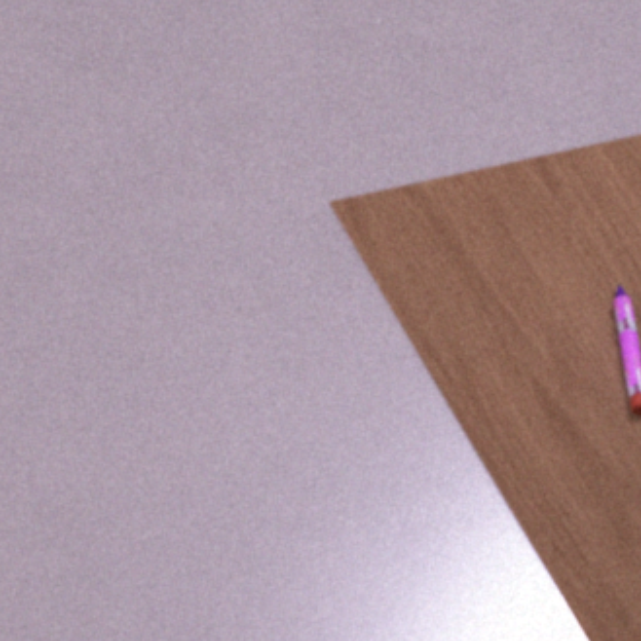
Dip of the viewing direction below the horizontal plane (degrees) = 47 degrees
